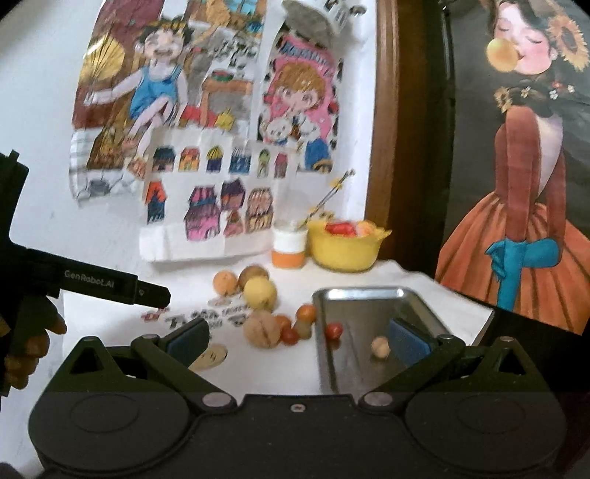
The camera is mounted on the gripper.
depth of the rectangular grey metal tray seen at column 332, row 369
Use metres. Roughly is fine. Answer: Approximately 0.32 metres.
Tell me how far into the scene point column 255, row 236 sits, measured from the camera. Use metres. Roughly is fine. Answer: Approximately 0.63 metres.
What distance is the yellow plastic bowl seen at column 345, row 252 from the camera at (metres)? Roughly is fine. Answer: Approximately 0.62 metres.
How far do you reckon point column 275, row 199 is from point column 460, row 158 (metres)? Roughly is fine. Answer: Approximately 0.60 metres.
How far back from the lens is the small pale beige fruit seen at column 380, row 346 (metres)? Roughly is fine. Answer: Approximately 0.34 metres.
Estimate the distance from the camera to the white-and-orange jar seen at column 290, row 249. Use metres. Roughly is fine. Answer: Approximately 0.63 metres.
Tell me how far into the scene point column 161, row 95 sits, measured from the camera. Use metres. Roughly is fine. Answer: Approximately 0.40 metres.
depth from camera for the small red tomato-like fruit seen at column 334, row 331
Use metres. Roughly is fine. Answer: Approximately 0.38 metres.
